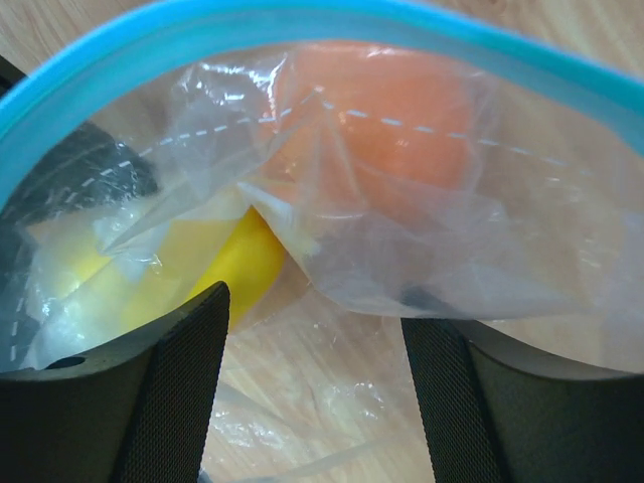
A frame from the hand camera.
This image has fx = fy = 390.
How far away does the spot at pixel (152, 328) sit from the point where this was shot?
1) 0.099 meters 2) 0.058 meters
1) 0.099 meters
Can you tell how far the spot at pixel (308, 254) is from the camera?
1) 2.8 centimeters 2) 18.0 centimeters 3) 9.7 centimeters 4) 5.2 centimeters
2) 18.0 centimeters
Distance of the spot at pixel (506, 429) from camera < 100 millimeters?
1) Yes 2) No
1) Yes
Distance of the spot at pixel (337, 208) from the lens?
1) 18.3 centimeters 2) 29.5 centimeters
1) 18.3 centimeters
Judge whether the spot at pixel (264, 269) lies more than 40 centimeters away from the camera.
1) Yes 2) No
2) No
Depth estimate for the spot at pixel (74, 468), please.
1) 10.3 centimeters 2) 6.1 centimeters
2) 6.1 centimeters
